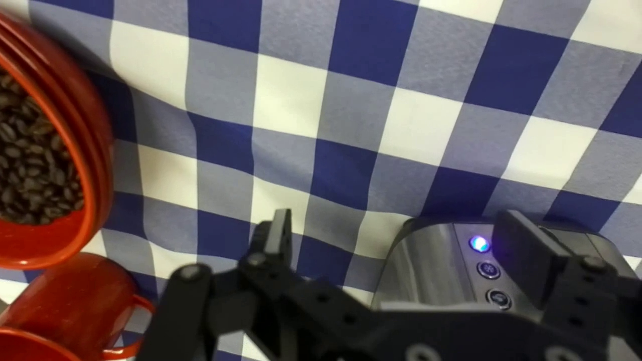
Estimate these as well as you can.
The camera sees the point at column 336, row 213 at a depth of 268 mm.
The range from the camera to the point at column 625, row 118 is 213 mm.
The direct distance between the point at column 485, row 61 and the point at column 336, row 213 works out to 136 mm.
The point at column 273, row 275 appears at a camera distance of 109 mm.
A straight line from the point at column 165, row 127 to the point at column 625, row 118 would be 280 mm long.
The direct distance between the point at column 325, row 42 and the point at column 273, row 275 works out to 145 mm.
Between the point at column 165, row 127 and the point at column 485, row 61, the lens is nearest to the point at column 485, row 61.
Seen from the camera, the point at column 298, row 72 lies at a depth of 217 mm.
